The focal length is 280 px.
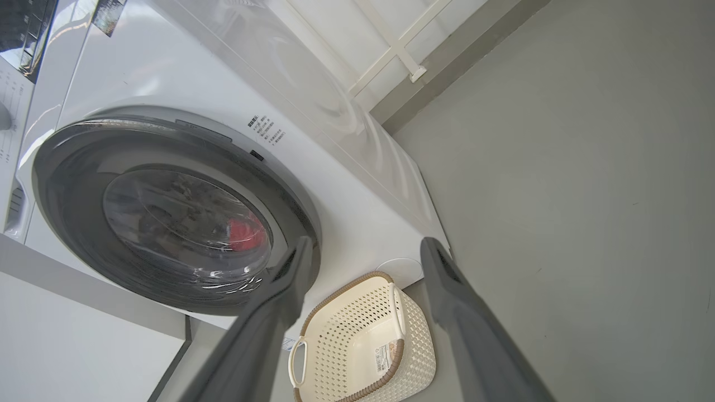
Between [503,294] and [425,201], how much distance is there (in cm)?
28.7

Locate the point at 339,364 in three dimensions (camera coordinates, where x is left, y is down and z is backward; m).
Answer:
(0.040, 0.342, -0.661)

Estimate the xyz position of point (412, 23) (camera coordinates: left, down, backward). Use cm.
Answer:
(-23.5, -83.1, -110.7)

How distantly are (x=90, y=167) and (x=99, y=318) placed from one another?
4.045ft

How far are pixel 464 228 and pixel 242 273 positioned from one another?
52.8 centimetres

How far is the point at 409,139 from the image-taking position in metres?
1.095

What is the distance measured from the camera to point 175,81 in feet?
1.110

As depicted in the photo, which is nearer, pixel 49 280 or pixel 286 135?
pixel 286 135

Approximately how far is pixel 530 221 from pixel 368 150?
1.179 feet

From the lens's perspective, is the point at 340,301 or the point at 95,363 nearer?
the point at 340,301

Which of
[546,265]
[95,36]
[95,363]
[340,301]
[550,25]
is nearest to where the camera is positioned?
[95,36]

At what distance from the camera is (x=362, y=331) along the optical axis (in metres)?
0.690

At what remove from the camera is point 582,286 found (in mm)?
417

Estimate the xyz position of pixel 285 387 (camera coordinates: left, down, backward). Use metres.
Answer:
(0.207, 0.479, -0.792)

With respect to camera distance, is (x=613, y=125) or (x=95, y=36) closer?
(x=95, y=36)

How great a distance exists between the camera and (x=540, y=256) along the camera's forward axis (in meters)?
0.487

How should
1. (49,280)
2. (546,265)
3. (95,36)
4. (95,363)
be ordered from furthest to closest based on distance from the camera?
(95,363), (49,280), (546,265), (95,36)

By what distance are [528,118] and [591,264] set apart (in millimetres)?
434

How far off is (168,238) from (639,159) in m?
0.913

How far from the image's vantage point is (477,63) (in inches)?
40.21

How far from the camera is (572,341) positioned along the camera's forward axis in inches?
15.32

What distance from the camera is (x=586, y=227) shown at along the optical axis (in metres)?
0.456

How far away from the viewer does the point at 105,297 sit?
3.895 feet
